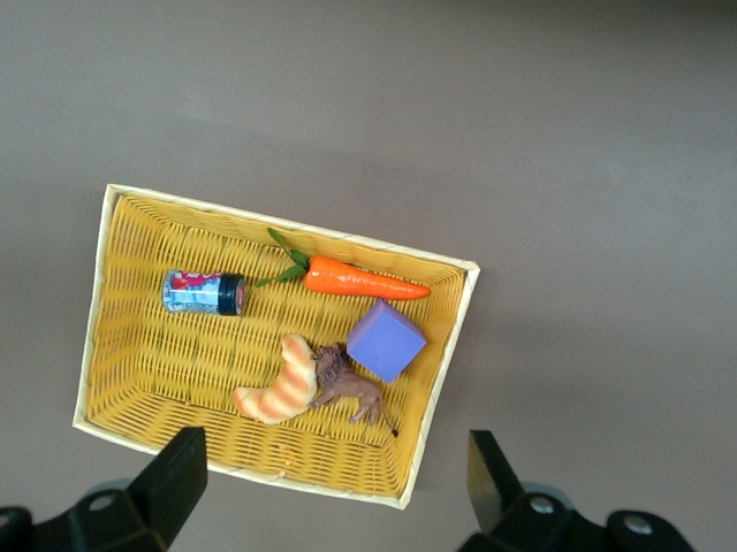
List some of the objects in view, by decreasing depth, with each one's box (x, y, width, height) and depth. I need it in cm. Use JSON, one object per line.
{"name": "yellow wicker basket", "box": [74, 185, 405, 323], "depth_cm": 53.7}
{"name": "brown toy horse", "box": [310, 343, 88, 94], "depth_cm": 50.8}
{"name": "toy croissant", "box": [233, 335, 84, 89], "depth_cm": 50.6}
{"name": "orange toy carrot", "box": [256, 228, 175, 72], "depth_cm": 48.5}
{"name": "small blue bottle", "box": [162, 270, 83, 45], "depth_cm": 47.3}
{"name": "purple block", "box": [347, 299, 79, 84], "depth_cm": 47.0}

